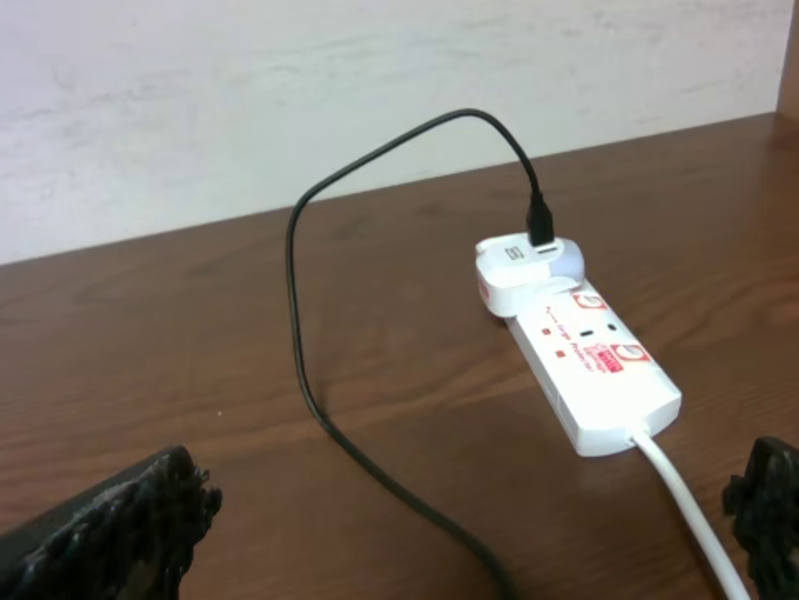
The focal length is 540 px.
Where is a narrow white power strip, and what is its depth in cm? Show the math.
Location: (615, 397)
Edges: (575, 449), (670, 381)
Span in pixels = √((670 - 575)² + (449 - 381)²) = 117 px
Actual span ≈ 6.2 cm
Depth = focal length × actual span / span in pixels = 540 × 6.2 / 117 = 28.6 cm
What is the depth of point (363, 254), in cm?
48.9
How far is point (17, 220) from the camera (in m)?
0.534
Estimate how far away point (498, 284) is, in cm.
34.8
